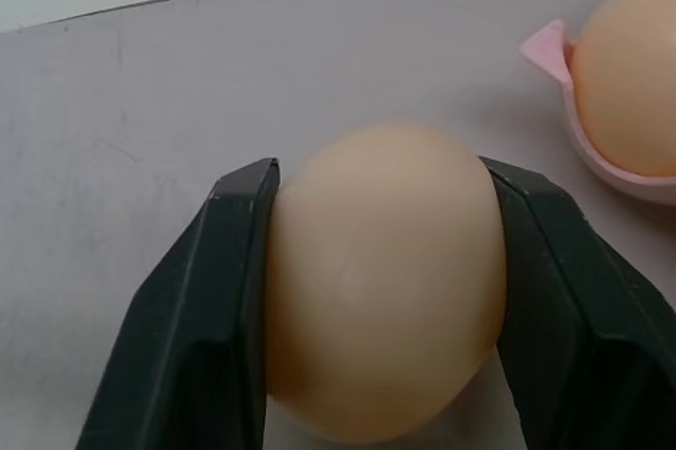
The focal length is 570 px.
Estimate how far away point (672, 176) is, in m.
0.090
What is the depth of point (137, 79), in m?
0.131
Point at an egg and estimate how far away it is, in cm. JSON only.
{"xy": [386, 262], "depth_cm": 7.3}
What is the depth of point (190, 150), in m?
0.121
